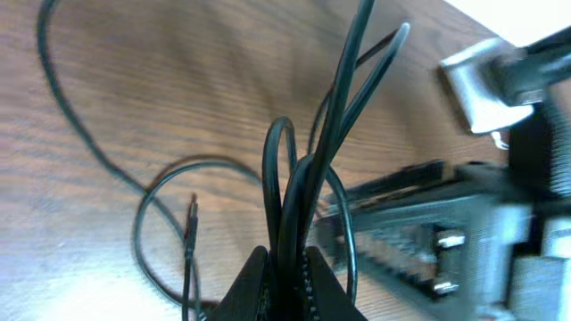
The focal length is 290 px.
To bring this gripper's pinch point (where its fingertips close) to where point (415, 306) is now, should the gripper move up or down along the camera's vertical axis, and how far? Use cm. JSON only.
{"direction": "down", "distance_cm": 3.3}

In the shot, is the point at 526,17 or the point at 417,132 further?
the point at 526,17

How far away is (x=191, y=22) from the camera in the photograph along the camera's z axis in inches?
10.35

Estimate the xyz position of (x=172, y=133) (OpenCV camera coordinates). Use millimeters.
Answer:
(-100, -24, 251)

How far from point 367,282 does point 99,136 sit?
33.5 cm

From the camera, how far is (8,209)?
194 millimetres

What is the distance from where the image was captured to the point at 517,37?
0.592m

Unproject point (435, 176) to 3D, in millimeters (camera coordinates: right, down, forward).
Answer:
(92, 9, 178)

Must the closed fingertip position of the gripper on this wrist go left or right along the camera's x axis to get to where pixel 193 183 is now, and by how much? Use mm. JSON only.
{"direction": "left", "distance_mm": 83}

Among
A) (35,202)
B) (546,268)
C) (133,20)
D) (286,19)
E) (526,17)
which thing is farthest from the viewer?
(526,17)

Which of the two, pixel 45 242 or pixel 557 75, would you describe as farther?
pixel 45 242

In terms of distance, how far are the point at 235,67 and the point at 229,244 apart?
172mm

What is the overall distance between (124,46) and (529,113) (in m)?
0.273

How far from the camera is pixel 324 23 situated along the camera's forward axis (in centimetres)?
34.5

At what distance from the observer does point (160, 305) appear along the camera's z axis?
24.1 centimetres

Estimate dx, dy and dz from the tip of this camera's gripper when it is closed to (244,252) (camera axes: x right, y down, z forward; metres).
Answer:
(-0.042, 0.056, 0.187)

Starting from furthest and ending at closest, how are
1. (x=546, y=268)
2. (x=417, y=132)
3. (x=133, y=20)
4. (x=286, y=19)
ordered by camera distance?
1. (x=417, y=132)
2. (x=286, y=19)
3. (x=133, y=20)
4. (x=546, y=268)

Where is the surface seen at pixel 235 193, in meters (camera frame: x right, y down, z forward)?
(-0.050, 0.031, 0.280)

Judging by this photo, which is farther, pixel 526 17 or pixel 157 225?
pixel 526 17

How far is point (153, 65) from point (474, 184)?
9.70 inches

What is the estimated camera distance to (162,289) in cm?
24.2

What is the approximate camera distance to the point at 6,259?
19.3 centimetres

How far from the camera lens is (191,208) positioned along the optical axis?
257 mm

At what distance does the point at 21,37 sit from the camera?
0.201m

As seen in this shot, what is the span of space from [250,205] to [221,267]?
6.3 centimetres

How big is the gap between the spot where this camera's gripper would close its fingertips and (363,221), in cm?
6.0

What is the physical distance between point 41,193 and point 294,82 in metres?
0.243
